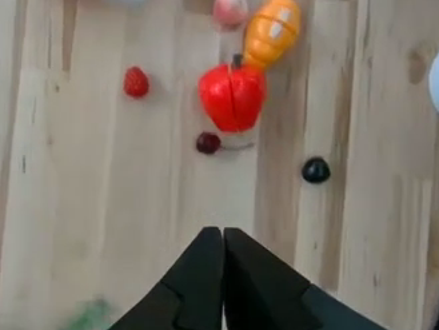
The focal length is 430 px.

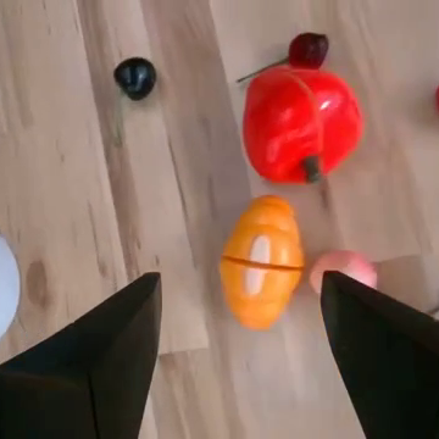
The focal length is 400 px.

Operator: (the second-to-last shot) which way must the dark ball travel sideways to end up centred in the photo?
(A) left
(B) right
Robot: (A) left
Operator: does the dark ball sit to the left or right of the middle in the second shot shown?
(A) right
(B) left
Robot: (B) left
